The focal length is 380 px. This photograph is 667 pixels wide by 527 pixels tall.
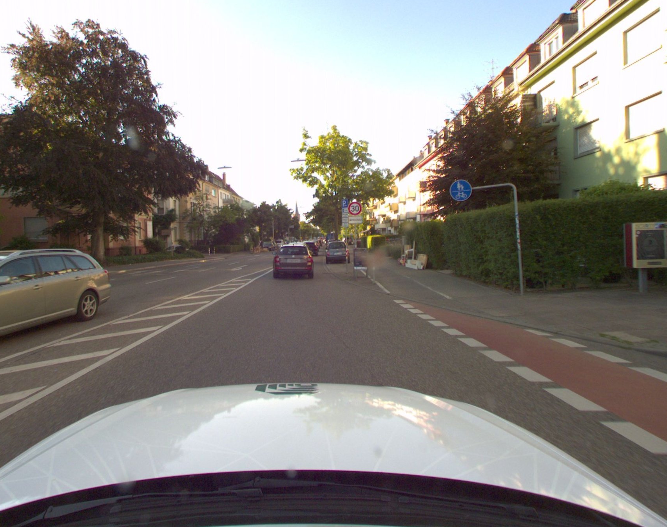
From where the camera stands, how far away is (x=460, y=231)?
1460 cm

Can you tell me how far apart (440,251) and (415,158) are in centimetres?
3503

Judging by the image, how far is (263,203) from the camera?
2270 inches

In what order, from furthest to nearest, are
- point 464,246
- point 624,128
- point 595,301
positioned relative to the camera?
1. point 624,128
2. point 464,246
3. point 595,301

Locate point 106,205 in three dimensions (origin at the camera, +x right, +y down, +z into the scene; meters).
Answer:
(-14.74, -3.65, 22.51)

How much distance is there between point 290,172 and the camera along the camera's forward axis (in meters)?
33.7

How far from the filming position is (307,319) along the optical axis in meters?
7.61

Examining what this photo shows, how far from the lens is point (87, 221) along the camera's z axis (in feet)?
88.2

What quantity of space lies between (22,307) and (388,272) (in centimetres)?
1505

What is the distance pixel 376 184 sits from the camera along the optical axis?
27.6m

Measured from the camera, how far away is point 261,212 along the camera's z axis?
60.5 metres

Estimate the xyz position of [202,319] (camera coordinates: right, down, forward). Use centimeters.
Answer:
(-273, 113, 757)

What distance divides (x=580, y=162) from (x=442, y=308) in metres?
15.1

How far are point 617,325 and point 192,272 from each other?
59.0 ft

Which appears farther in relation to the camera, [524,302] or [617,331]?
[524,302]

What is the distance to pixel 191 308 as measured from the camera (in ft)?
28.5

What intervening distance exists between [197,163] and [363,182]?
1372 cm

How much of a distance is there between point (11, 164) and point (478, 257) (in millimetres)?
24508

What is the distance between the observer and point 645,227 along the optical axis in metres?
9.67

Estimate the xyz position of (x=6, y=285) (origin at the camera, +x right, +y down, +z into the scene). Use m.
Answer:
(-5.18, 0.37, 5.37)

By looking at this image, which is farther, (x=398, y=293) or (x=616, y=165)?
(x=616, y=165)

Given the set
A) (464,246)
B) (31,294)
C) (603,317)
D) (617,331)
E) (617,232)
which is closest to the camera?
(31,294)

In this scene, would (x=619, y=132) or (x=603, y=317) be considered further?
(x=619, y=132)
